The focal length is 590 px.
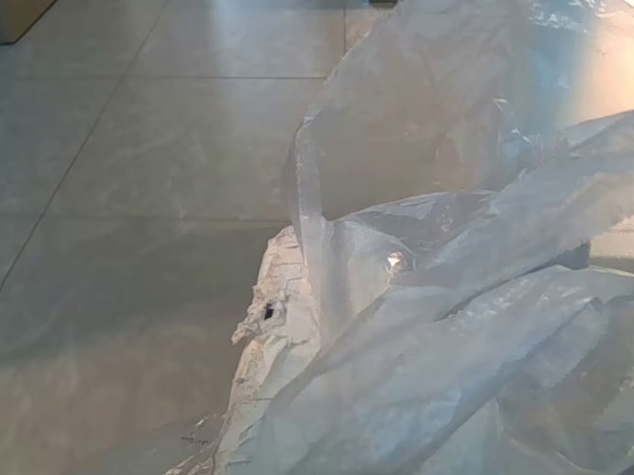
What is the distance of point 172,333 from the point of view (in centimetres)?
93.6

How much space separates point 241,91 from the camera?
1.570 meters

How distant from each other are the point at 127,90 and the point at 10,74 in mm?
370

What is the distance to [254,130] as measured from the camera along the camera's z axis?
1.421 metres

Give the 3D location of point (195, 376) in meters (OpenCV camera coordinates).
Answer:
(-0.184, 0.209, 0.873)

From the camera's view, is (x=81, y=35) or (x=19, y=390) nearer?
(x=19, y=390)

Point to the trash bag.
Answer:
[472,326]

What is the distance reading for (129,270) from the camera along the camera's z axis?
104.5 cm

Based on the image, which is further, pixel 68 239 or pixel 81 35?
pixel 81 35

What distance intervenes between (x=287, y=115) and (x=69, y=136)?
523mm

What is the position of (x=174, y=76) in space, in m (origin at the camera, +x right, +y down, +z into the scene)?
(-0.393, -0.439, 1.636)

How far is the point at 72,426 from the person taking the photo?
0.803m

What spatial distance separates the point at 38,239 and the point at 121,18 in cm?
111.7

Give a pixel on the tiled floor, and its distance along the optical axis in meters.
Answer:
(77,244), 1.101 meters

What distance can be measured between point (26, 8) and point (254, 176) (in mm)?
1139

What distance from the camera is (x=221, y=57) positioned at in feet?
5.674

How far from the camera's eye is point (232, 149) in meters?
1.356

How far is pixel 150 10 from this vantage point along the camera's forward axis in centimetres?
201.2
